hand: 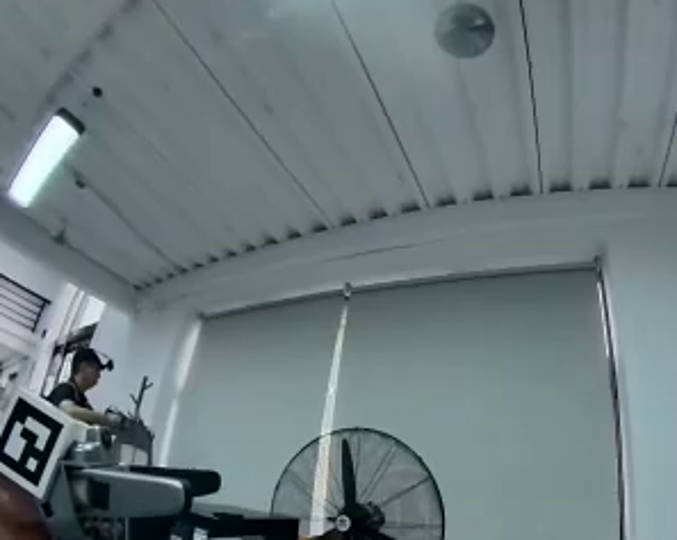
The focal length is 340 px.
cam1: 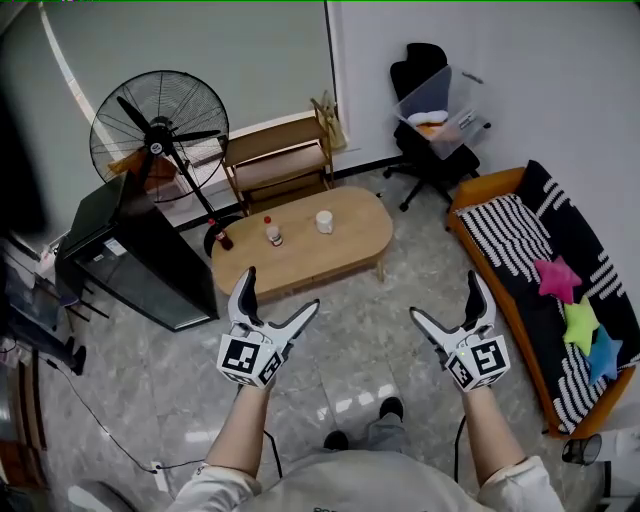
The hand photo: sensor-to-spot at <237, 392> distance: 9.0 feet
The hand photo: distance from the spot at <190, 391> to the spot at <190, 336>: 1.9 feet
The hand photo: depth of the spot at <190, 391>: 10.3 feet
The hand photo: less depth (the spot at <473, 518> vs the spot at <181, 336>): the spot at <473, 518>
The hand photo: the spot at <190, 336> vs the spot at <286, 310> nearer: the spot at <286, 310>
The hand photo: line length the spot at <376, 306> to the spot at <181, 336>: 6.7 feet
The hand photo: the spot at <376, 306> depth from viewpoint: 8.0 feet
